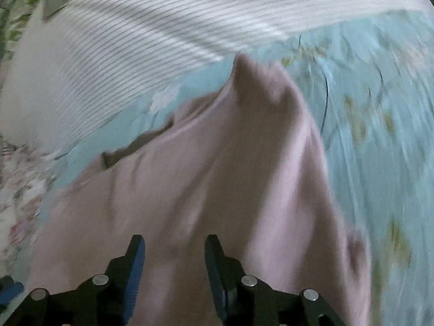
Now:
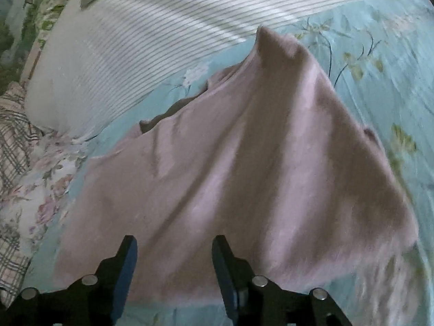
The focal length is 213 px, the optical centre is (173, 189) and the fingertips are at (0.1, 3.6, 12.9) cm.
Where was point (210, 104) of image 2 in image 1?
[174, 147]
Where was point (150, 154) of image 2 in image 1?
[107, 202]
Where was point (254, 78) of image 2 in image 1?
[228, 119]
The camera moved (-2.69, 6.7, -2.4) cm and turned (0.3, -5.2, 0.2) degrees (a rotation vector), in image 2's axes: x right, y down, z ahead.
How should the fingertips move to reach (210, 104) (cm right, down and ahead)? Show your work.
Same point in image 1: (174, 147)
Lens distortion: too large to triangulate
Estimated depth ≈ 25.6 cm
Right of the camera ≈ 4.8 cm
Down from the camera ≈ -11.1 cm
Offset = (right, down, depth) − fingertips = (4.8, -11.1, 25.6) − (0.1, 3.6, 12.9) = (4.7, -14.7, 12.7) cm
Between the fingers? no
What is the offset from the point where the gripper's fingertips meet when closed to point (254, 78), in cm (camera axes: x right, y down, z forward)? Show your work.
Same point in image 1: (228, 119)
Lens distortion: too large to triangulate
Estimated depth ≈ 21.8 cm
Right of the camera ≈ 9.8 cm
Down from the camera ≈ -13.5 cm
Offset = (right, down, depth) − fingertips = (9.8, -13.5, 21.8) − (0.1, 3.6, 12.9) = (9.7, -17.1, 8.9) cm
Between the fingers? no
